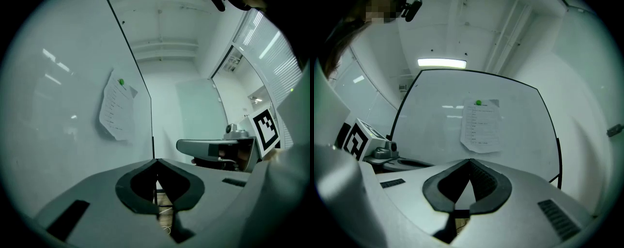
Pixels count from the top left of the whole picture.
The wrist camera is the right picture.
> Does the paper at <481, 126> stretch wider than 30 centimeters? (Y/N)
N
